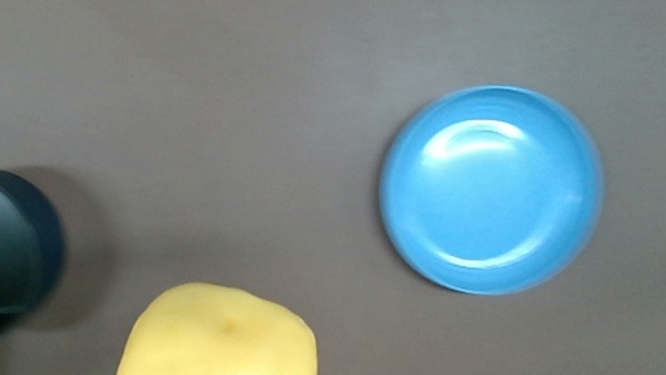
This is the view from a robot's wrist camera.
the plate width, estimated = 208mm
